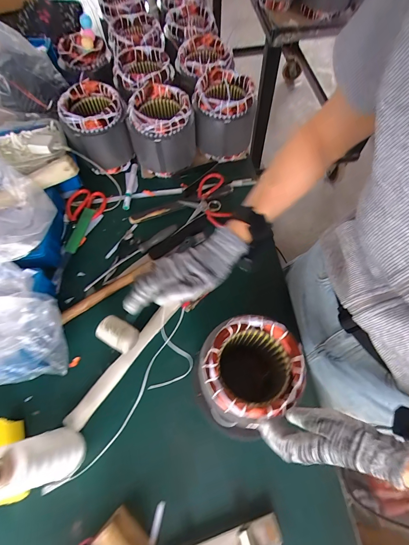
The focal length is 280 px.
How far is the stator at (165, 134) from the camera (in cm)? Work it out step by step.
Edges: (160, 83), (160, 174)
Physical size ≈ 22.9 cm
Size in pixels = 174 − 83 = 91 px
Depth = focal length × physical size ÷ size in pixels = 280 × 22.9 ÷ 91 = 70.5 cm
